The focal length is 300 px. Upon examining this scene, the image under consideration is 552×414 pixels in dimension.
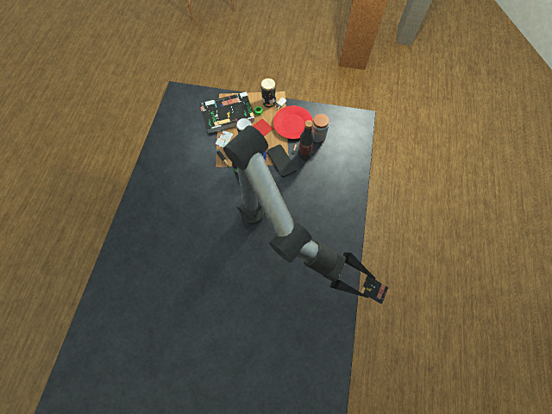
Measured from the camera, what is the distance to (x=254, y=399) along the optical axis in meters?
1.064

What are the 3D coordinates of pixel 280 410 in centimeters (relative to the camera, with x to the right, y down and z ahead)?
(1.6, 70.3, 105.2)

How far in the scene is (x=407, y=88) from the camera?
2442 millimetres

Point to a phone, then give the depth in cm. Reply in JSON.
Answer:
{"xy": [281, 160], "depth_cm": 139.3}

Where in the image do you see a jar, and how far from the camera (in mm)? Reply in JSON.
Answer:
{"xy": [320, 127], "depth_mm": 1324}

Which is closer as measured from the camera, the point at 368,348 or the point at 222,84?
the point at 368,348

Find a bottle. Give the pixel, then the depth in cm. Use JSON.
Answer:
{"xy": [306, 141], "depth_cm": 127.1}

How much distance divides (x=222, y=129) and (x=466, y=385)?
1914 millimetres

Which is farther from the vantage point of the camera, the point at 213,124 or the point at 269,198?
the point at 213,124

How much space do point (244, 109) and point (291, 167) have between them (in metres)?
0.379

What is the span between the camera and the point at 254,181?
0.750 meters

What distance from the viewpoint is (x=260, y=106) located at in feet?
4.887

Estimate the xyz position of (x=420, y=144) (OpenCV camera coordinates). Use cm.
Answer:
(107.2, -46.4, 225.3)

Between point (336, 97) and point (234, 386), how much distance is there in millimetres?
2122

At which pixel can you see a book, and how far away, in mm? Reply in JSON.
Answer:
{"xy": [226, 112], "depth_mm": 1466}

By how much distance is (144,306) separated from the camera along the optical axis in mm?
1182

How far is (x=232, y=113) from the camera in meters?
1.463

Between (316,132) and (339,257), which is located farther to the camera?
(316,132)

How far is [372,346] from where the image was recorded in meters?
1.772

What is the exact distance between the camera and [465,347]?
1762 mm

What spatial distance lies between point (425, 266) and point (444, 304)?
0.237 m
